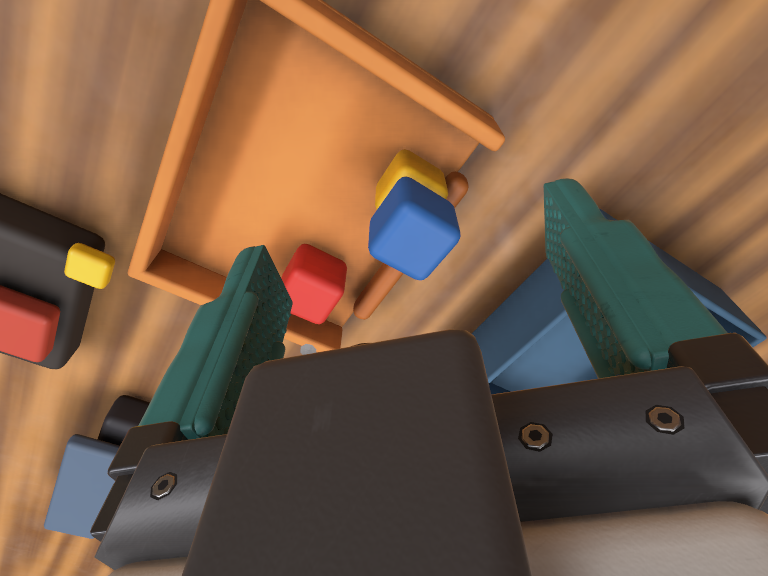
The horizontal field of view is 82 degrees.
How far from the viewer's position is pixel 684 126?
0.877 feet

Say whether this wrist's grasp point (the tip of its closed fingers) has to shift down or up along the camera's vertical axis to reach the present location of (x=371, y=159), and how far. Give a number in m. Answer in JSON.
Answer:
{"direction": "up", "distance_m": 0.065}

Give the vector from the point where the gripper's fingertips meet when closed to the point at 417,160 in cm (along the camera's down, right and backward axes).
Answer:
(-6.0, 1.2, -10.1)

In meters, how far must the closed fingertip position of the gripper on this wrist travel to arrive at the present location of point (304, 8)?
0.126

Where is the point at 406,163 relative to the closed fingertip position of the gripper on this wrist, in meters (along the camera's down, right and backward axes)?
(-0.055, 0.005, -0.090)

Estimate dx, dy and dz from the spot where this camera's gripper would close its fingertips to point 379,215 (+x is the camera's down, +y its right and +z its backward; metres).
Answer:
(-0.025, -0.010, -0.082)

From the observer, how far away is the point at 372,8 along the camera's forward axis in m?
0.231

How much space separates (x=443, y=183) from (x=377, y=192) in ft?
0.129

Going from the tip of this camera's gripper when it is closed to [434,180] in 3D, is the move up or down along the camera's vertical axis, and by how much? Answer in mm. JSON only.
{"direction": "up", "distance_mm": 47}

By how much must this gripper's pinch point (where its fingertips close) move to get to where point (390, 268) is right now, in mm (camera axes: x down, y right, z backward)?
(1, -3, -146)

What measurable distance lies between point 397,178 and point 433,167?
32 millimetres

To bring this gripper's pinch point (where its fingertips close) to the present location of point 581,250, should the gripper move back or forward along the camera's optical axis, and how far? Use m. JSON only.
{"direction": "back", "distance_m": 0.046}

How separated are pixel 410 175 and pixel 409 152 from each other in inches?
0.98

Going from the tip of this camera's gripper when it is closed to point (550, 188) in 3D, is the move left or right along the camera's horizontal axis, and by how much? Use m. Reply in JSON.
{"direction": "right", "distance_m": 0.044}

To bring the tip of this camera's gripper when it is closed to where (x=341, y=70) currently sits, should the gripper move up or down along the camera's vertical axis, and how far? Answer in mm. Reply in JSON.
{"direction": "up", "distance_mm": 104}

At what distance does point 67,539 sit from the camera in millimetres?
626

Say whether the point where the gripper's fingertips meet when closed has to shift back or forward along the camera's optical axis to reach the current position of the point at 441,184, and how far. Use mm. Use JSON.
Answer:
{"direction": "forward", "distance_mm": 95}

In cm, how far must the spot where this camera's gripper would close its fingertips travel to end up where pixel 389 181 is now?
10.5

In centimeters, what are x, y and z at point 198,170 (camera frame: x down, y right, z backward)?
(-7.3, -11.6, -27.8)

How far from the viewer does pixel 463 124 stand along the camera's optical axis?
0.755 ft
